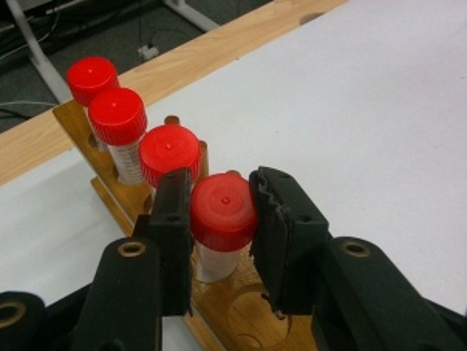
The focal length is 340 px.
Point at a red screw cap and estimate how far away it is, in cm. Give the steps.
Pixel: (170, 147)
Edges: (141, 159), (200, 147)
Span in pixels = sqrt((200 - 141)^2 + (159 - 147)^2) = 60 px
Physical span ≈ 1.7 cm
Distance = focal length * physical span / span in pixels = 340 * 1.7 / 60 = 9.6 cm
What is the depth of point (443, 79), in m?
0.314
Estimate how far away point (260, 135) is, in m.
0.292
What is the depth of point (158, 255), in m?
0.068
